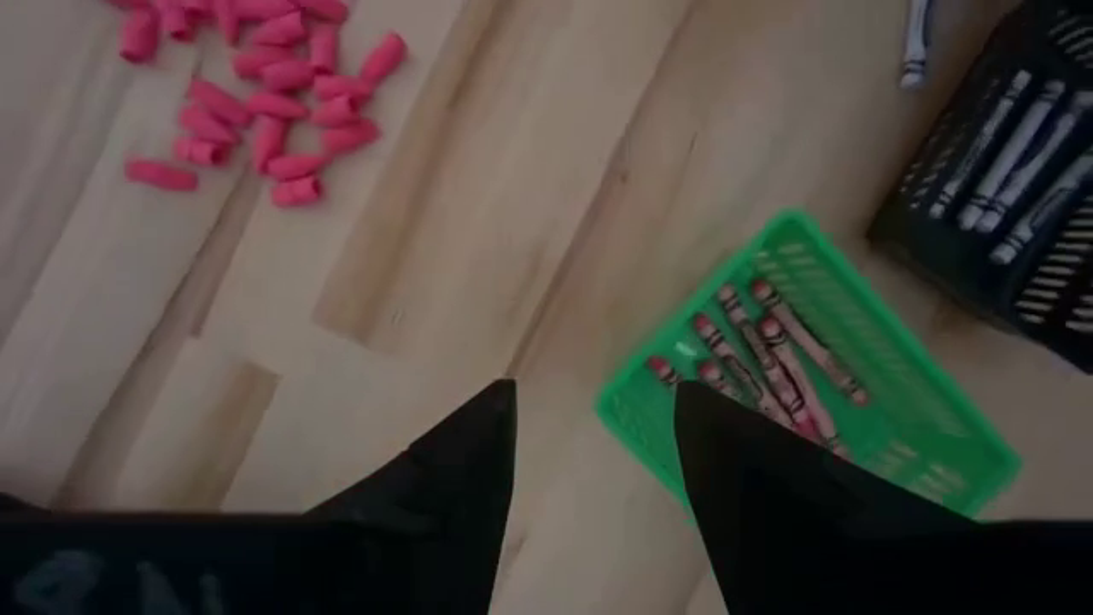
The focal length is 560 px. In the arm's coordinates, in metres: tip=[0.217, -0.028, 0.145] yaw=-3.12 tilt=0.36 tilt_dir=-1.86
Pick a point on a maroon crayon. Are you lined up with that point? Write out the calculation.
Maroon crayon: pixel (764, 292)
Going straight down, the gripper lands at: (535, 350)
Gap right in the image: about 0.110 m
Gap up in the image: about 0.028 m
Image right, in the arm's axes = (cos(yaw), sin(yaw)) = (cos(-3.12), sin(-3.12)) = (-1.000, -0.022)
Image up, in the arm's axes = (-sin(yaw), cos(yaw)) = (0.022, -1.000)
Move = gap right * image right + gap up * image up = 0.110 * (-1.000, -0.022) + 0.028 * (0.022, -1.000) = (-0.109, -0.030) m
Goal = tip + move = (0.217, -0.028) + (-0.109, -0.030) = (0.108, -0.058) m
Length of the move = sqrt((-0.109)^2 + (-0.030)^2) = 0.113 m
Lined up (within 0.02 m)? 0.113 >= 0.02, so no
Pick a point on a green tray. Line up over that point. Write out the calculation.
Green tray: pixel (919, 438)
Going straight down, the gripper lands at: (535, 350)
Gap right in the image: about 0.183 m
Gap up in the image: about -0.043 m
Image right, in the arm's axes = (cos(yaw), sin(yaw)) = (cos(-3.12), sin(-3.12)) = (-1.000, -0.022)
Image up, in the arm's axes = (-sin(yaw), cos(yaw)) = (0.022, -1.000)
Move = gap right * image right + gap up * image up = 0.183 * (-1.000, -0.022) + (-0.043) * (0.022, -1.000) = (-0.184, 0.039) m
Goal = tip + move = (0.217, -0.028) + (-0.184, 0.039) = (0.033, 0.011) m
Length of the move = sqrt((-0.184)^2 + 0.039^2) = 0.188 m
Lined up before moving (within 0.02 m)? 0.188 >= 0.02, so no
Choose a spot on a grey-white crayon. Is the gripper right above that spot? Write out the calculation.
Grey-white crayon: pixel (1052, 91)
Going straight down, the gripper lands at: (535, 350)
Gap right in the image: about 0.254 m
Gap up in the image: about 0.127 m
Image right, in the arm's axes = (cos(yaw), sin(yaw)) = (cos(-3.12), sin(-3.12)) = (-1.000, -0.022)
Image up, in the arm's axes = (-sin(yaw), cos(yaw)) = (0.022, -1.000)
Move = gap right * image right + gap up * image up = 0.254 * (-1.000, -0.022) + 0.127 * (0.022, -1.000) = (-0.251, -0.133) m
Goal = tip + move = (0.217, -0.028) + (-0.251, -0.133) = (-0.034, -0.161) m
Length of the move = sqrt((-0.251)^2 + (-0.133)^2) = 0.284 m
Lined up (within 0.02 m)? 0.284 >= 0.02, so no
